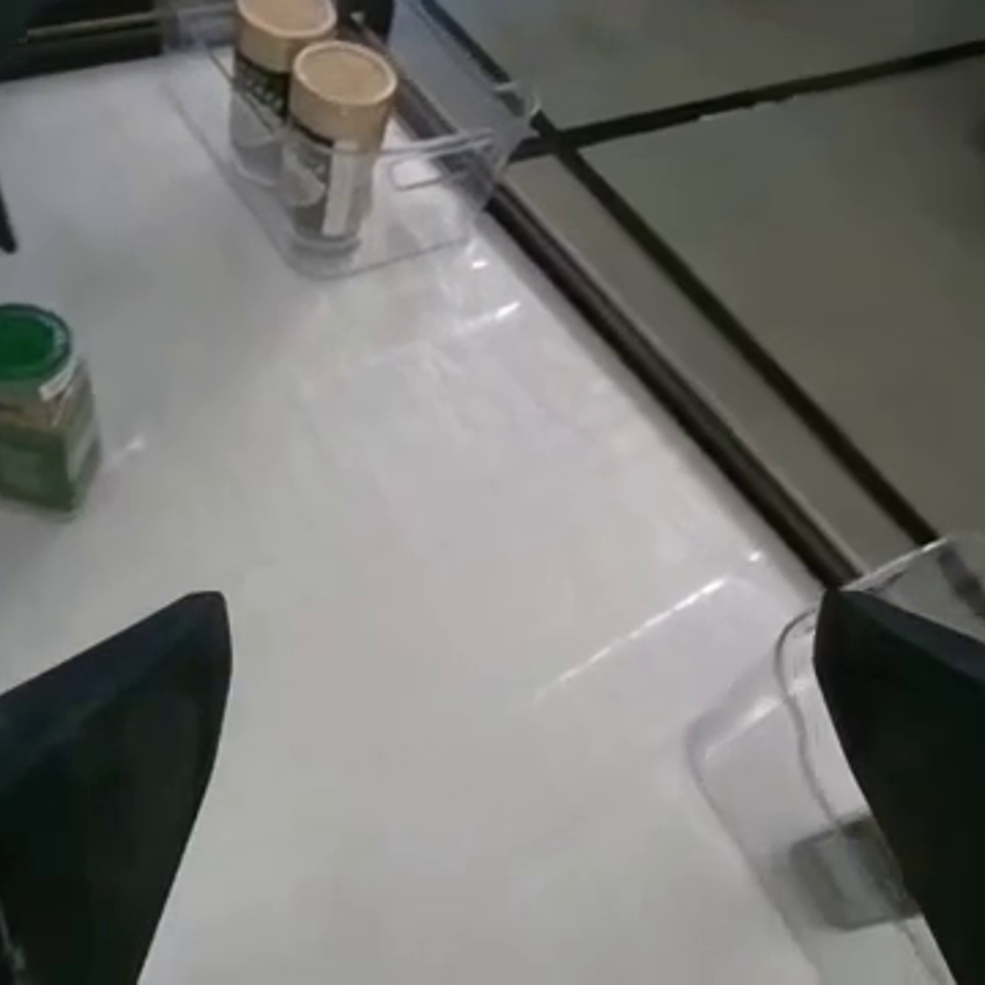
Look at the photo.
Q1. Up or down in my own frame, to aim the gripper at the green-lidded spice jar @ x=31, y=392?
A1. down

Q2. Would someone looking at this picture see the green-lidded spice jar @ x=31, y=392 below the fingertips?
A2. no

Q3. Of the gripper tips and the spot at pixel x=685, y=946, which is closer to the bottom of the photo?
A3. the spot at pixel x=685, y=946

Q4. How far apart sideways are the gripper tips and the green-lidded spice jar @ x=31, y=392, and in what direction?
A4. left 0.188 metres

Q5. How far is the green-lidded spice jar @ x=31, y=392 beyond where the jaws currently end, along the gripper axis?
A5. 0.261 metres

